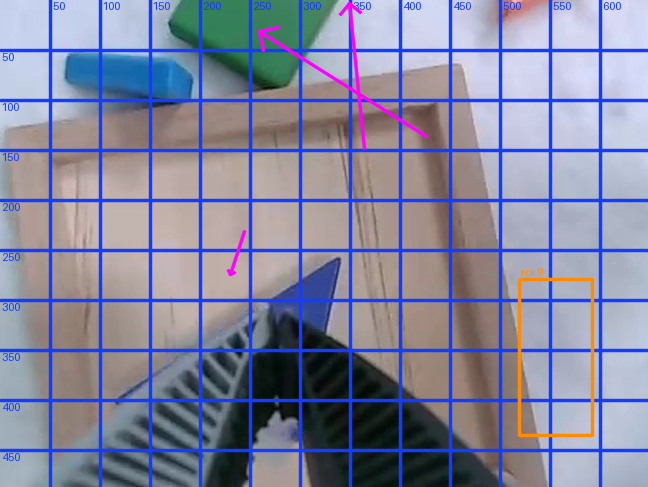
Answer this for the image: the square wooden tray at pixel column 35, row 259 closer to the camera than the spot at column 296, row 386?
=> nope
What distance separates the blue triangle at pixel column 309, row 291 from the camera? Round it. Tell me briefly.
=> Approximately 17 centimeters.
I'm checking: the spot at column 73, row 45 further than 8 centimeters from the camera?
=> yep
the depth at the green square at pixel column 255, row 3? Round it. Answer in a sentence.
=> That's 17 centimeters.
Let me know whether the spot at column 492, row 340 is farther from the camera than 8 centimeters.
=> yep
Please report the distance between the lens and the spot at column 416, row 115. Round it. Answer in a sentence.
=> It's about 18 centimeters away.
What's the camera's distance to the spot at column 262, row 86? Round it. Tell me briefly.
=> About 18 centimeters.
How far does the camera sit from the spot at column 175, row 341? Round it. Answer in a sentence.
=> The depth is 17 centimeters.
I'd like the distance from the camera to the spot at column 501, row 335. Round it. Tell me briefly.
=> About 18 centimeters from the camera.
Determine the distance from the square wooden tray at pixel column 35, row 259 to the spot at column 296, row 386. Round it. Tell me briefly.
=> About 9 centimeters apart.
